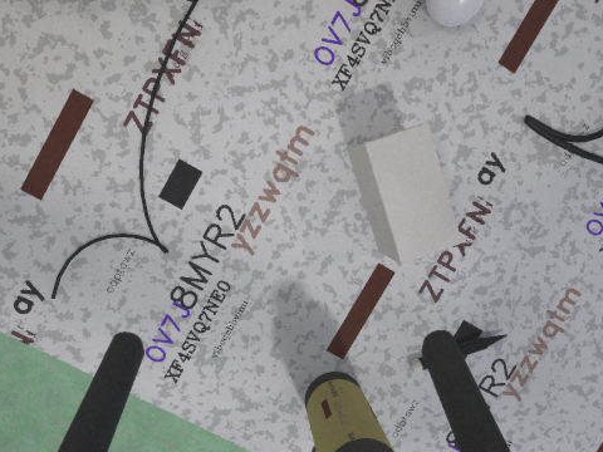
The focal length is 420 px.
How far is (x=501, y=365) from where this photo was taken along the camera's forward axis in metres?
0.41

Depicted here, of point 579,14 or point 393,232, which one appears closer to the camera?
point 393,232

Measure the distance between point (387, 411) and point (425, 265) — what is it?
0.14 meters

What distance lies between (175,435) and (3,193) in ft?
3.40

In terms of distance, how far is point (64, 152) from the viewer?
33.3 cm

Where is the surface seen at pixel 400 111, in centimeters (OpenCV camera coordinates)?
(8.4, -9.9, 36.3)

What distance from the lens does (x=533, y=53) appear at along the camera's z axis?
372mm

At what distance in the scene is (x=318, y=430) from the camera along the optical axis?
1.058ft

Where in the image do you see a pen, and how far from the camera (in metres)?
(465, 349), 0.387 metres

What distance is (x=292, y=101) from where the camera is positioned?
1.151 feet

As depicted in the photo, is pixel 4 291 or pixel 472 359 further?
pixel 472 359

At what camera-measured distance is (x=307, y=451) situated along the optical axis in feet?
1.28

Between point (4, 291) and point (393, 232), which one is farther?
point (4, 291)

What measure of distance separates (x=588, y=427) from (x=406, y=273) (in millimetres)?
247

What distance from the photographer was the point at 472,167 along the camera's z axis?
1.239 ft

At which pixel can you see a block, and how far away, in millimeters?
(405,193), 314 millimeters

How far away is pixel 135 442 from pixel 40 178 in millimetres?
1068

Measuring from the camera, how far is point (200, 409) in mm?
373

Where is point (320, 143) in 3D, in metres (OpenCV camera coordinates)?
(0.016, -0.070, 0.358)
